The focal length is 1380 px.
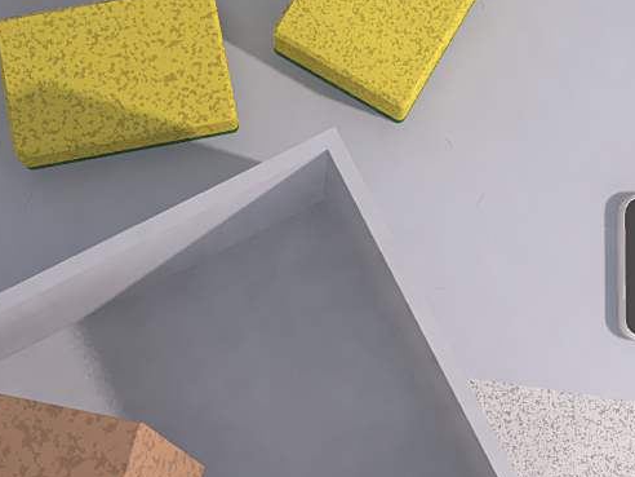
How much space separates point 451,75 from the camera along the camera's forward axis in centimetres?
65.5

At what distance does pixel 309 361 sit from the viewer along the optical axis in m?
0.633

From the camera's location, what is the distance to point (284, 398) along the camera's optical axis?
24.81 inches

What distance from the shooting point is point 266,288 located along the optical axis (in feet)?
2.090

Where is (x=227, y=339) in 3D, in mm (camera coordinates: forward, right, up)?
(634, -41, -46)

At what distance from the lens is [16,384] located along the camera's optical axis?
2.066 feet

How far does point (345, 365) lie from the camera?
0.633 metres

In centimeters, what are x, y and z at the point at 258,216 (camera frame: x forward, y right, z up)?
(59.9, -2.5, 1.0)

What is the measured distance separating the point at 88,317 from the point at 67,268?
0.118 metres

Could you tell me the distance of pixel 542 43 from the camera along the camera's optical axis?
25.91 inches

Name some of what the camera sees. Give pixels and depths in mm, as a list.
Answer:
- sponge (115,76): 623 mm

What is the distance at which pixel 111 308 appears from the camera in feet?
2.083
